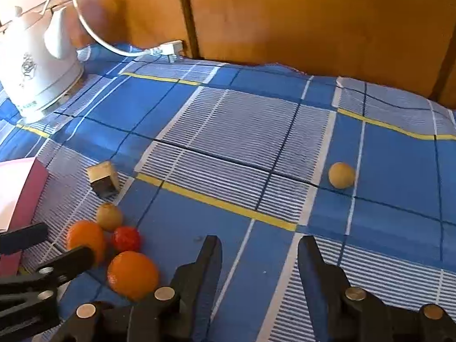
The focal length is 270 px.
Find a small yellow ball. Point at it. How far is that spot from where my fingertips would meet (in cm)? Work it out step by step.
Where the fingertips would meet: at (261, 245), depth ≈ 12.9 cm
Small yellow ball: at (341, 175), depth ≈ 22.8 cm
Forward = object depth - fingertip depth = 22.8 - 12.9 = 9.9 cm
Right of the fingertips ≈ 7.1 cm
Down from the fingertips ≈ -3.3 cm
Distance = sqrt(forward^2 + right^2 + down^2) = sqrt(9.9^2 + 7.1^2 + (-3.3)^2) = 12.6 cm
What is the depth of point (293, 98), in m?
0.314
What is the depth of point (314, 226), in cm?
21.5
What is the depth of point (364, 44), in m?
0.311
